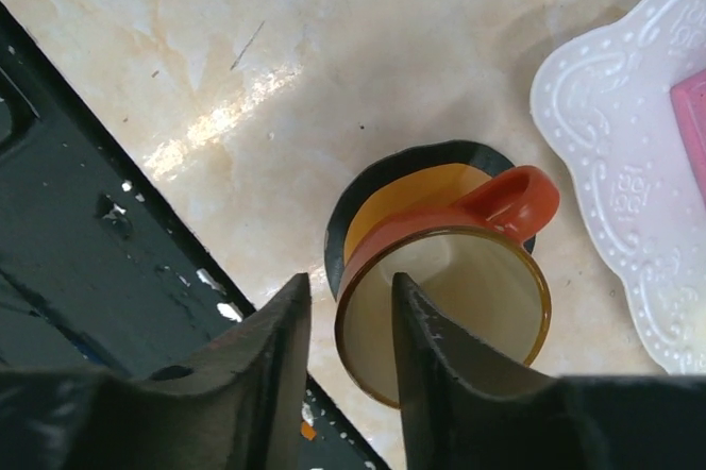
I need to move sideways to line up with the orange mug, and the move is 3 cm right.
